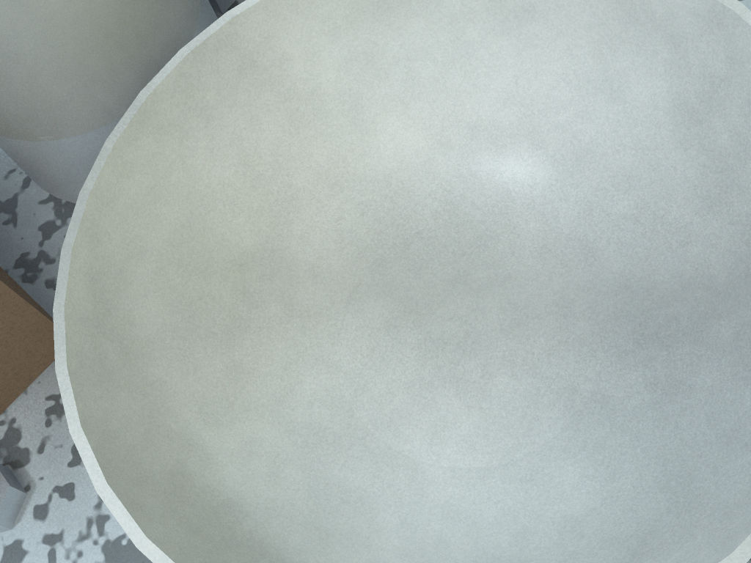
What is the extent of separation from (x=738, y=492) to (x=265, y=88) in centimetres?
17.1

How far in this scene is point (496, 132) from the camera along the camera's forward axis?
0.985 ft

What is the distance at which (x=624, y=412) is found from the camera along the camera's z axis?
263 millimetres

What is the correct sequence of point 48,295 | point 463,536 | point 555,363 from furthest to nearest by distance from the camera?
point 48,295 → point 555,363 → point 463,536

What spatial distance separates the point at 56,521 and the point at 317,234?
11.6 cm

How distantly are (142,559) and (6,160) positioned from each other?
0.161m

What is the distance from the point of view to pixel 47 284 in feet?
1.076

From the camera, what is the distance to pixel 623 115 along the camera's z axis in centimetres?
28.1

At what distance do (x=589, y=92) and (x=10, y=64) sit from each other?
165 millimetres

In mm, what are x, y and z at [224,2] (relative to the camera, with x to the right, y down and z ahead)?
(-56, -104, 361)

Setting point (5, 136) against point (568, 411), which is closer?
point (568, 411)

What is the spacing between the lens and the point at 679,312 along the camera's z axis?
0.267m

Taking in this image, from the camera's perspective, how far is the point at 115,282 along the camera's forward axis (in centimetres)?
26.3

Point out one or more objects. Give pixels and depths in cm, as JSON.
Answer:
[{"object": "bowl", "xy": [423, 287], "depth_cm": 29.4}]

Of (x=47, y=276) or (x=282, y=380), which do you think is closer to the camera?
(x=282, y=380)

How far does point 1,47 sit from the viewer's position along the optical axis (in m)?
0.263

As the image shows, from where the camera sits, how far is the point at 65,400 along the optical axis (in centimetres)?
23.0

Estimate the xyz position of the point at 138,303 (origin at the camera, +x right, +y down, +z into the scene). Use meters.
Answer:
(-0.065, 0.006, 0.269)
